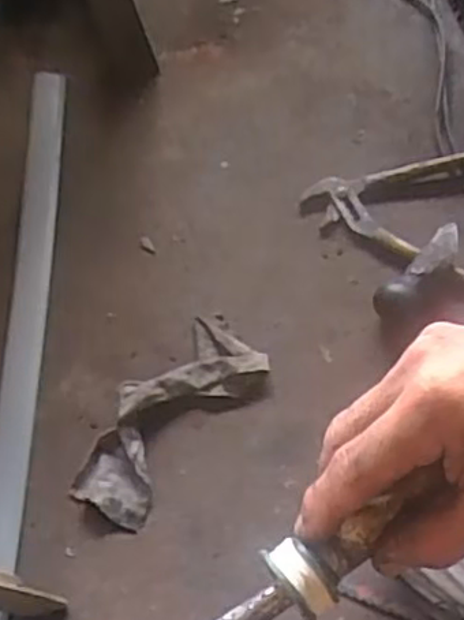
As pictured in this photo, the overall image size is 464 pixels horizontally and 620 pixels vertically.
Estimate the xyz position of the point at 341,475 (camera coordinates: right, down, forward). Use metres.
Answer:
(0.039, 0.059, 0.292)

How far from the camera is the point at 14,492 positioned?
825 mm

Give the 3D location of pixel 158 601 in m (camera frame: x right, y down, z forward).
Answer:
(-0.065, 0.262, 0.747)

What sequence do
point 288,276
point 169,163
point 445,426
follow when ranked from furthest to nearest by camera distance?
point 169,163, point 288,276, point 445,426

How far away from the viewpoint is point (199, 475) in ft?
2.63

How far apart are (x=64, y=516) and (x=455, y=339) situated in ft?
1.91

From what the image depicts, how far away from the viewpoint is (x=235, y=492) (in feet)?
2.59

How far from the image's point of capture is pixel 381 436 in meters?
0.28

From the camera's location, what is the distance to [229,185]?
965mm

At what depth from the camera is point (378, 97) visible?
0.97m

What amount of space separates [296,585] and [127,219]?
0.69m

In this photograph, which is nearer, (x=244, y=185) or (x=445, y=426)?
(x=445, y=426)

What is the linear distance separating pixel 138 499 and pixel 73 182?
14.82 inches

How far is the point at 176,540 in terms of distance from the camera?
30.44 inches

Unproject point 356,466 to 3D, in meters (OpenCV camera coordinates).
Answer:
(0.044, 0.055, 0.288)

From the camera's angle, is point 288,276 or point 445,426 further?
point 288,276

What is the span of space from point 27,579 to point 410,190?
1.797 ft

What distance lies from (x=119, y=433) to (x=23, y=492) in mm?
106

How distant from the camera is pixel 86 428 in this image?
0.85 m

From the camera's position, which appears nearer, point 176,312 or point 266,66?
point 176,312

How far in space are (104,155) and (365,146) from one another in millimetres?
291

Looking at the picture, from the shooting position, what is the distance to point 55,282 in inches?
36.45

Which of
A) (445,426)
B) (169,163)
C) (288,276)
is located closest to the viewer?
(445,426)
